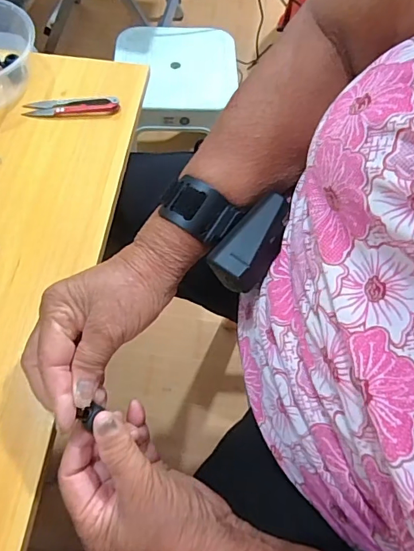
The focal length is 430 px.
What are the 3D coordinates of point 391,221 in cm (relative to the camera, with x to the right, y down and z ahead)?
(7.7, -2.4, 18.7)

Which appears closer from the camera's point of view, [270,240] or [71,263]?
[270,240]

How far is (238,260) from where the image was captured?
0.931ft

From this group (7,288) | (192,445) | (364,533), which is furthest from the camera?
(192,445)

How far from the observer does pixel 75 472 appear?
29.7cm

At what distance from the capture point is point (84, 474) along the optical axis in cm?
29.9

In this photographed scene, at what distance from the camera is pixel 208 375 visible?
0.828m

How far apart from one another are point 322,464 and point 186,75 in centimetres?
76.1

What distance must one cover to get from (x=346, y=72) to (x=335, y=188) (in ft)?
0.382

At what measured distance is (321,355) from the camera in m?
0.243

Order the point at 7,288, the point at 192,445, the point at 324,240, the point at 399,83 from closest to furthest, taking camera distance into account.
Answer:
the point at 399,83, the point at 324,240, the point at 7,288, the point at 192,445

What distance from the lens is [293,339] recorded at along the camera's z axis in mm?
272

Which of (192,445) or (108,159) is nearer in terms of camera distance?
(108,159)

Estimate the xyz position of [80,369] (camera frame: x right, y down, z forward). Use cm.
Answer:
(-8.7, 6.2, 29.3)

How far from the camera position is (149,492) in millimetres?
275

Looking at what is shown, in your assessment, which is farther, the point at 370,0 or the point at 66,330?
the point at 66,330

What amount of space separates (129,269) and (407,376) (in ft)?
0.587

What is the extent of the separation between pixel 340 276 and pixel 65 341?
18.0 centimetres

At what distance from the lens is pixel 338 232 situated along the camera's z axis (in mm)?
226

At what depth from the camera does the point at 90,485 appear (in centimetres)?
29.7

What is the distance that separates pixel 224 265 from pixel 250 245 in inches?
0.86

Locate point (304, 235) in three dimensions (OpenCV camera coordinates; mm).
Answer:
(56, -25, 256)

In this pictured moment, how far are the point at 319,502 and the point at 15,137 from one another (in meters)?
0.419
